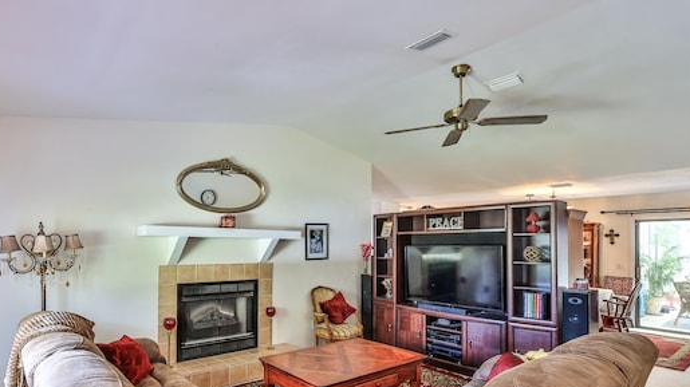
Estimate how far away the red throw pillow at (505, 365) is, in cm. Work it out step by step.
Edges: (486, 380), (524, 360)
Actual size ~ 26.6 cm
Apparent size = sqrt((524 - 486)**2 + (380 - 360)**2) = 43 px
Focal length ~ 410 px
Distance = focal length * actual size / apparent size = 410 * 26.6 / 43 = 253.6 cm
